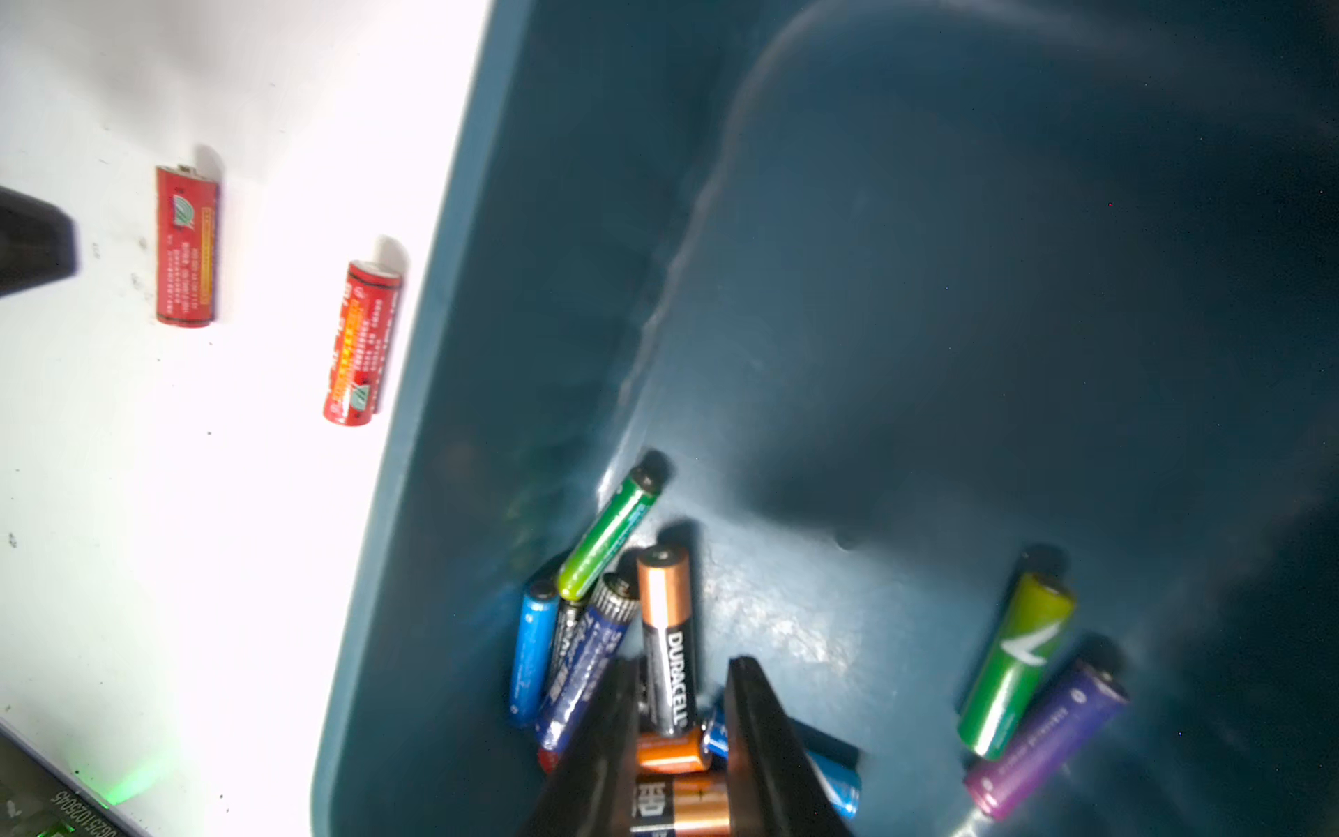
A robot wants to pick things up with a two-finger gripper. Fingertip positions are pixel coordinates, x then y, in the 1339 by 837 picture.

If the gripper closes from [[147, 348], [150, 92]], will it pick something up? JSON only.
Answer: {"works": false, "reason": "misses"}

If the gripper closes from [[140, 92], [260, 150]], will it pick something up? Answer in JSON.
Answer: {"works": false, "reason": "misses"}

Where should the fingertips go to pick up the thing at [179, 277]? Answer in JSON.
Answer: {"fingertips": [[181, 350], [193, 135]]}

